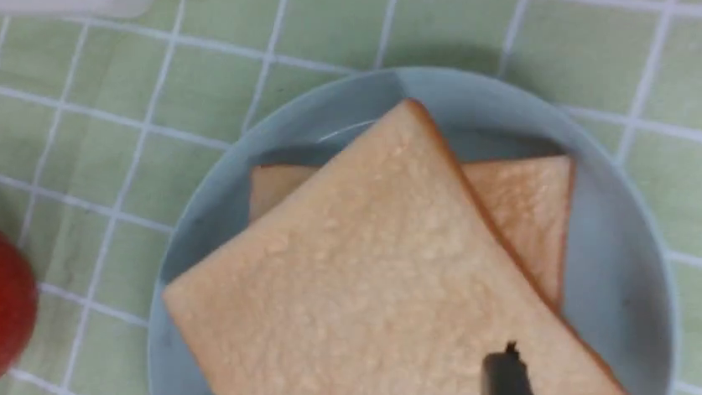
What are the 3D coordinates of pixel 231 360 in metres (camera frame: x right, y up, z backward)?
(-0.041, -0.056, -0.262)

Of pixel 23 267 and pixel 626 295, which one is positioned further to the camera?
pixel 23 267

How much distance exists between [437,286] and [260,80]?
12.6cm

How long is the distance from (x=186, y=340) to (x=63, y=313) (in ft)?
0.31

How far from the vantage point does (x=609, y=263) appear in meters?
0.25

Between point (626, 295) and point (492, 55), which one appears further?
point (492, 55)

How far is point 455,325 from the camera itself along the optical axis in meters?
0.23

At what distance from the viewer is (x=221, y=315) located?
10.46 inches

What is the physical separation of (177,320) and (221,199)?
0.05 metres

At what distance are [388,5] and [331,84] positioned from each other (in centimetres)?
4.4

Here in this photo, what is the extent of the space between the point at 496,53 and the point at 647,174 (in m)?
0.07

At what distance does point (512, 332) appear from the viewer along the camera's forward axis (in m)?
0.23

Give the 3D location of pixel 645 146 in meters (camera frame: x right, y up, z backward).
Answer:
(0.098, 0.017, -0.255)

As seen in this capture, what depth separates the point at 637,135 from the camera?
0.841 feet

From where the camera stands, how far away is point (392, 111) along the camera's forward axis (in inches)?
9.90

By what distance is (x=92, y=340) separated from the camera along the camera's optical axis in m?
0.33

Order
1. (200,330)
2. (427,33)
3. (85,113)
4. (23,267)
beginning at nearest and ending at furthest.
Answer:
(200,330) → (427,33) → (23,267) → (85,113)

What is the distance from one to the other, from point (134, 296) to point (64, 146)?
0.265 ft

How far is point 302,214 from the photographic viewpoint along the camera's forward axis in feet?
0.85

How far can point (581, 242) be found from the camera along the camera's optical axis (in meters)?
0.25

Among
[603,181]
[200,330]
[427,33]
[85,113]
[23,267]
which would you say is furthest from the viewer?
[85,113]

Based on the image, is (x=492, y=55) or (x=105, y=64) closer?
(x=492, y=55)

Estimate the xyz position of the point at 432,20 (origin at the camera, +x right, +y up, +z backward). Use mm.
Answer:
(31, 67, -290)
